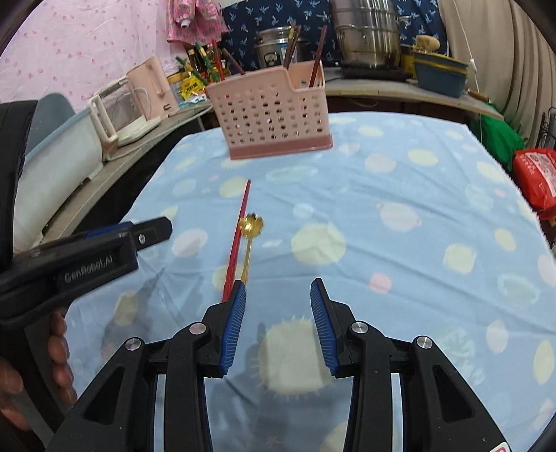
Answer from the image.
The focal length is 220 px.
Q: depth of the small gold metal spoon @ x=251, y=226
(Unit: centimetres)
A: 24.0 centimetres
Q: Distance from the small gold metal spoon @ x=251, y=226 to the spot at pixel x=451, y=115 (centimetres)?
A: 81.8 centimetres
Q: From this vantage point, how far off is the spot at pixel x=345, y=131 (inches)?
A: 15.1 inches
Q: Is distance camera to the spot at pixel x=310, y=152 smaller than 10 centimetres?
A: no
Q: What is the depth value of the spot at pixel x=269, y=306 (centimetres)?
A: 17.7 centimetres
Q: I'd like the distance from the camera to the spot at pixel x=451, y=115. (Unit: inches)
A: 21.1 inches
